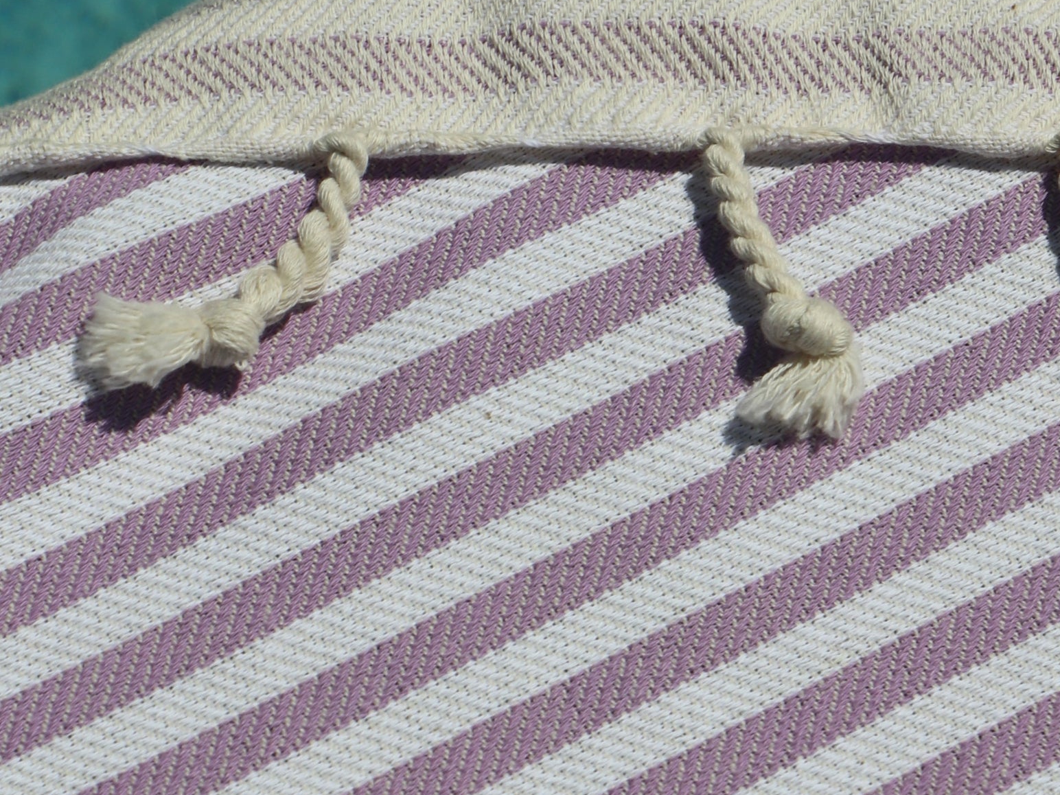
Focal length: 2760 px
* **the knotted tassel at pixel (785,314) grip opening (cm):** 1.5
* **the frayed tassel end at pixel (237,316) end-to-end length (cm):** 7.5
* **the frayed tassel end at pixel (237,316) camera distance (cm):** 59.0
